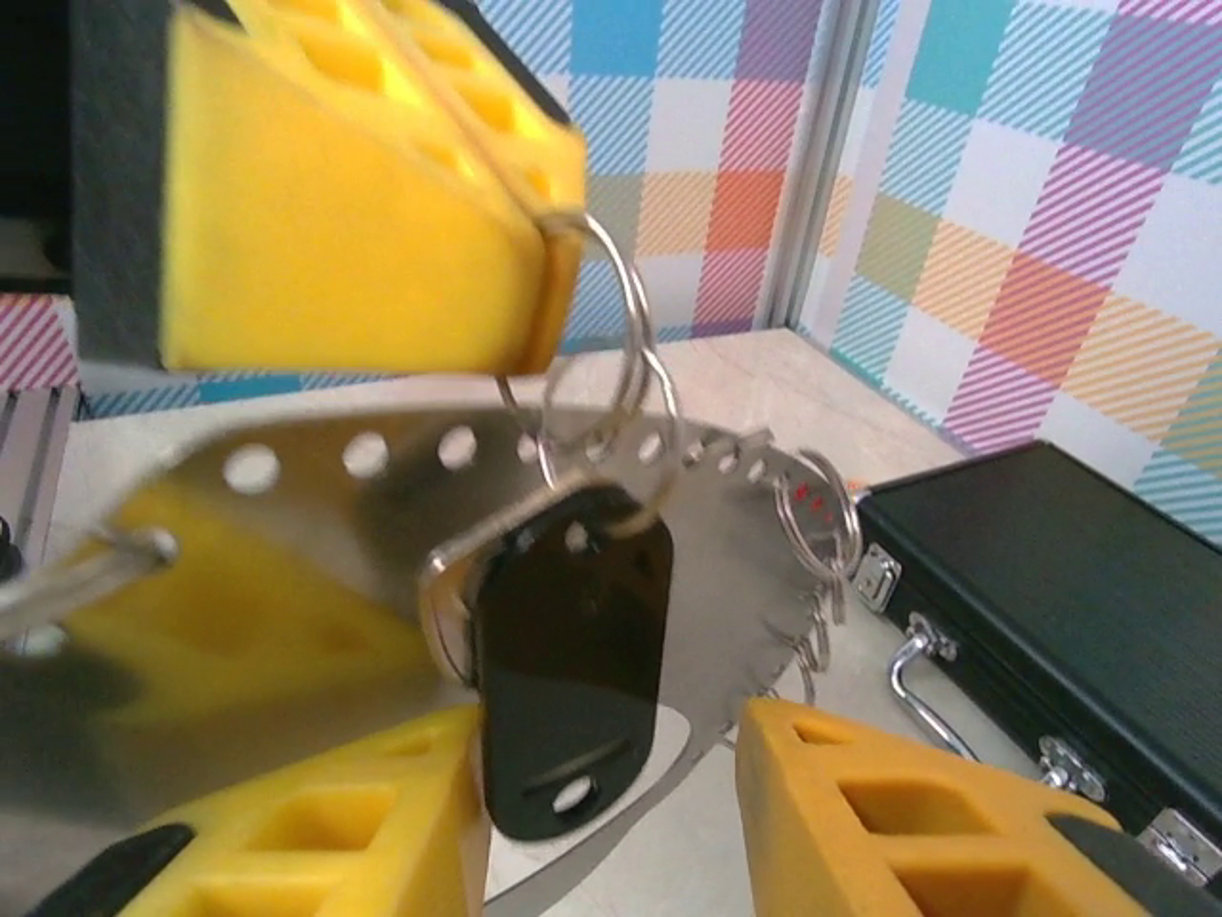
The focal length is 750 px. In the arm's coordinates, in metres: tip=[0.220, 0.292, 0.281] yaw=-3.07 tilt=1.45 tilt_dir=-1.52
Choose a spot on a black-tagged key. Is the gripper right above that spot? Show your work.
Black-tagged key: at (573, 669)
Spot straight below the gripper: (610, 765)
Gap right in the picture ≈ -0.006 m
Gap up in the picture ≈ 0.004 m
Picture right, in the arm's axes = (cos(yaw), sin(yaw)) = (cos(-3.07), sin(-3.07)) = (-0.997, -0.072)
Picture up, in the arm's axes = (-sin(yaw), cos(yaw)) = (0.072, -0.997)
Move = gap right · picture right + gap up · picture up = -0.006 · (-0.997, -0.072) + 0.004 · (0.072, -0.997) = (0.006, -0.004) m
Target = tip + move = (0.220, 0.292) + (0.006, -0.004) = (0.226, 0.288) m
Length of the move = √(0.006² + (-0.004)²) = 0.007 m
Lined up (within 0.02 m)? 0.007 < 0.02, so yes
